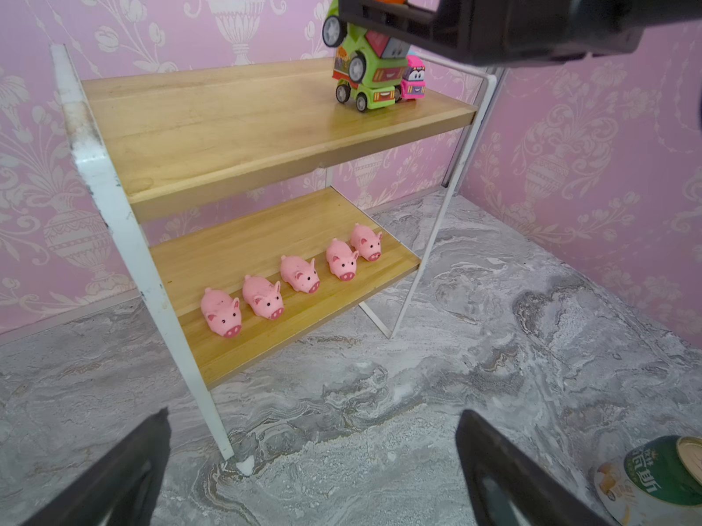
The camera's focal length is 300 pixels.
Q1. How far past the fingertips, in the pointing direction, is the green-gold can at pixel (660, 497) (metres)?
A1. 0.096m.

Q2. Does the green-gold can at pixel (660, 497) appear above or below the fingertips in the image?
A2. Below.

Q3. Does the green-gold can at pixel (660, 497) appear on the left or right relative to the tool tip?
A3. Right.

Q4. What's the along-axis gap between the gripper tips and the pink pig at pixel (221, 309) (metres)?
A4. 0.162m.

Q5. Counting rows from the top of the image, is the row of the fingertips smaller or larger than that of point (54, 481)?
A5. Smaller.

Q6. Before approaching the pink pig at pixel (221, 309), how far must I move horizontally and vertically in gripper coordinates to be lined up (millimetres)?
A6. Left: 85mm, down: 75mm.

